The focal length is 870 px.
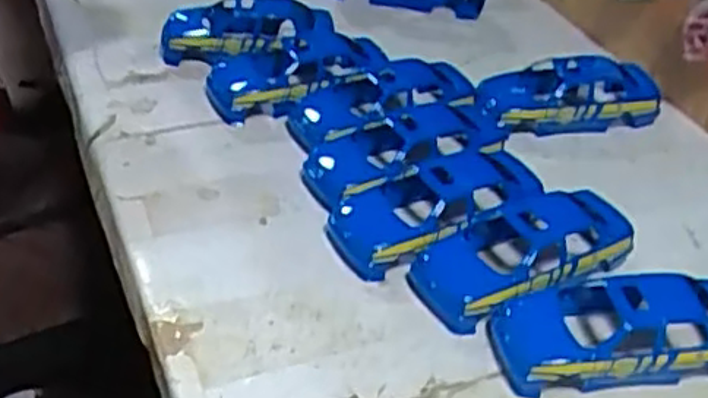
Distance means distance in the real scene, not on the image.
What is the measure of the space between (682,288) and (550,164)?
0.162 metres

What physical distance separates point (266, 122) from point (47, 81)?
4.861 ft

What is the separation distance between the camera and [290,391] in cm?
41.3

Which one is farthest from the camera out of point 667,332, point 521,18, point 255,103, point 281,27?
point 521,18

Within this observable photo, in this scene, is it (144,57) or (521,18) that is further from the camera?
(521,18)

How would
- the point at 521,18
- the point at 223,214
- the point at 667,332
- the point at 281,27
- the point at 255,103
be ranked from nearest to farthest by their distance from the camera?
the point at 667,332, the point at 223,214, the point at 255,103, the point at 281,27, the point at 521,18

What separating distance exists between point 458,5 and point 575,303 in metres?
0.351

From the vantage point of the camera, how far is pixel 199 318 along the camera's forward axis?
17.59 inches

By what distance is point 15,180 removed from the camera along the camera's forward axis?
0.849m

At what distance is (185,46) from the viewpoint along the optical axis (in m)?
0.631

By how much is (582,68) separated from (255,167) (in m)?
0.239

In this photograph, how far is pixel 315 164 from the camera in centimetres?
55.7

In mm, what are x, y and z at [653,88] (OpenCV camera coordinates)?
(208, -77, 608)

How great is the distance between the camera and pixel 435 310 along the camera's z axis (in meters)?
0.455

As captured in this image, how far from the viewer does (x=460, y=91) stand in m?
0.596

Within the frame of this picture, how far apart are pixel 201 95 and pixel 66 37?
0.138 metres

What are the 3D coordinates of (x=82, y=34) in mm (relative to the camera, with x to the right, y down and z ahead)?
(-211, -128, 667)

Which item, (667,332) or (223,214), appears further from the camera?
(223,214)

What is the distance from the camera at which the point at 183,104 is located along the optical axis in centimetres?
59.7

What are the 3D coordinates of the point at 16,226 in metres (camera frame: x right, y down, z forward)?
(-0.292, 0.023, 0.741)

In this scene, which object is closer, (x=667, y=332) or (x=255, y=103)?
(x=667, y=332)

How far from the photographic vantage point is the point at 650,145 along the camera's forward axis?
59.6 cm

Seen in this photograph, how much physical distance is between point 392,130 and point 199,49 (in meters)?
0.172
